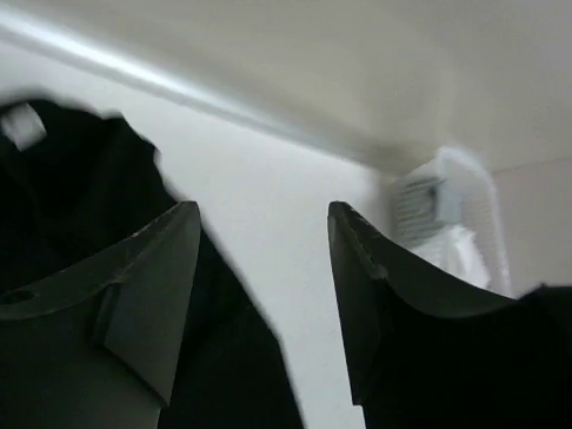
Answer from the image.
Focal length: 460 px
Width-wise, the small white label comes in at 3 cm.
